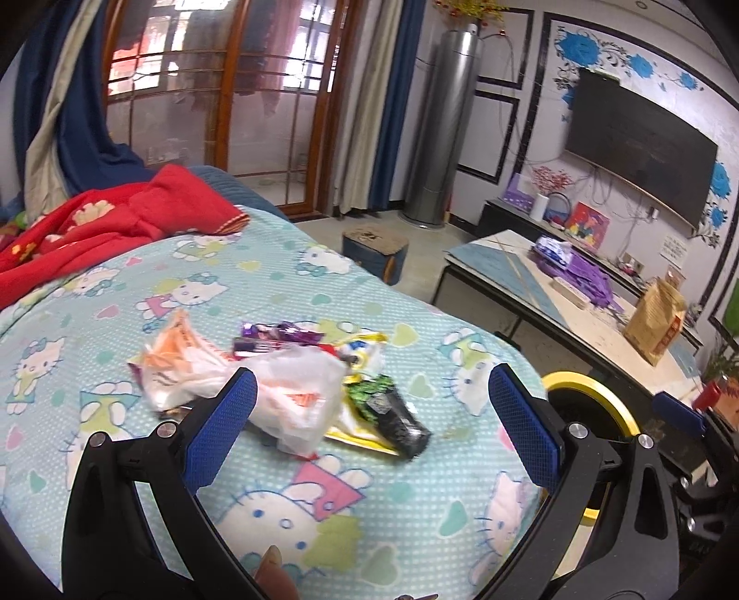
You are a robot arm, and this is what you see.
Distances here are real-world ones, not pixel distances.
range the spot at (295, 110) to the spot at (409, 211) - 128.0 cm.
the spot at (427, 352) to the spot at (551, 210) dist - 212.8 cm.
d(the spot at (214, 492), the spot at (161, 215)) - 43.1 cm.
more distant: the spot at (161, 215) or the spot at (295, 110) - The spot at (295, 110).
